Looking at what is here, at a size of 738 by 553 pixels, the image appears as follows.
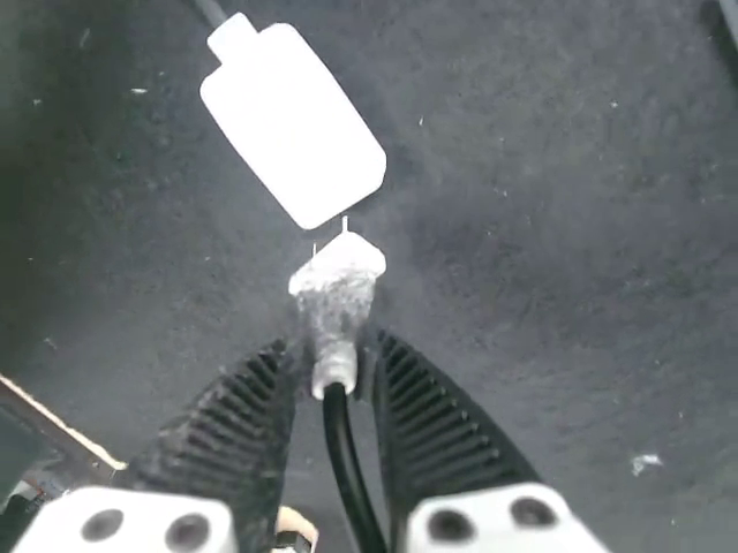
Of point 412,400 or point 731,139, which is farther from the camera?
point 731,139

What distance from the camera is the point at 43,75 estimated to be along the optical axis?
15.5 centimetres

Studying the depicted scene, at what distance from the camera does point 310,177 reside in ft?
0.531

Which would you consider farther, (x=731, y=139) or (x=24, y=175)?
(x=24, y=175)

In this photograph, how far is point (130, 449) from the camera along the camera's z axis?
24.3 centimetres

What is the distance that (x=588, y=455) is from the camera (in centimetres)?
22.3

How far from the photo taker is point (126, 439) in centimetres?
23.9

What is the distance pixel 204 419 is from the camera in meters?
0.096

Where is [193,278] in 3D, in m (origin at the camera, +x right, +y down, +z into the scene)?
(-0.061, 0.003, 0.190)

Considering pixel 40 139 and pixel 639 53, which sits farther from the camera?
pixel 40 139

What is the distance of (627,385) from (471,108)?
12.6cm

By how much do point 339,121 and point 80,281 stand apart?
0.383ft

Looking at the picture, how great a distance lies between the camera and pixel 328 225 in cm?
17.5

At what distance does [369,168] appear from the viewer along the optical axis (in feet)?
0.530

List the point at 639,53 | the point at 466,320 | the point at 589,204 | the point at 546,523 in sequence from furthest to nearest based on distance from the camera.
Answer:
1. the point at 466,320
2. the point at 589,204
3. the point at 639,53
4. the point at 546,523

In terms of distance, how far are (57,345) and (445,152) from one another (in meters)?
0.171

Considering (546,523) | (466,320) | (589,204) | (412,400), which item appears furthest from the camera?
(466,320)

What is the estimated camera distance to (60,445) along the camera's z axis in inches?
9.64

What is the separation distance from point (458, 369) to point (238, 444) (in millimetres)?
127

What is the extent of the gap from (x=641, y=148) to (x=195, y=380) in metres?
0.183

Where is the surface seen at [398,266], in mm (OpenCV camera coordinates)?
(13, -1, 181)

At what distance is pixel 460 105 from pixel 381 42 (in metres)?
0.029

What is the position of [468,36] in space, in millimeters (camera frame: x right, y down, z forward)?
(28, -62, 141)
